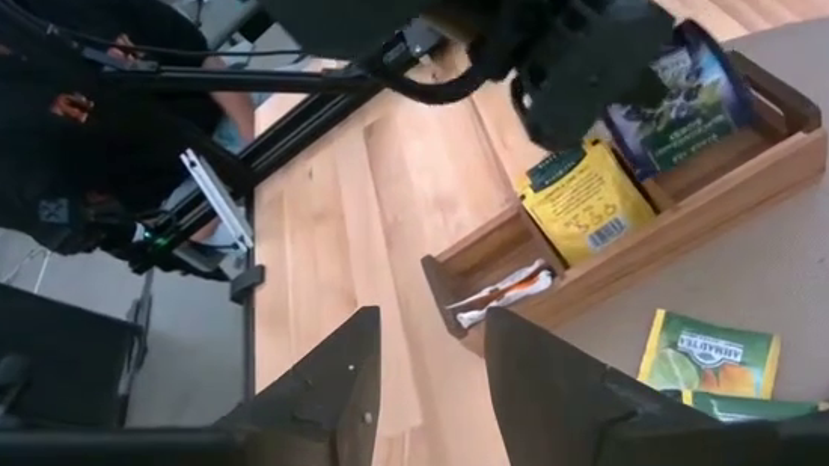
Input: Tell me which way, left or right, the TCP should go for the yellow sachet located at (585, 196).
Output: right
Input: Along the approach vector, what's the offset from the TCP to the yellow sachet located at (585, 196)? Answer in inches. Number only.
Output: 9.0
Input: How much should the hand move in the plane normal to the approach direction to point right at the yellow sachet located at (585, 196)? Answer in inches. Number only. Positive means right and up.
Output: [4.8, -1.2]
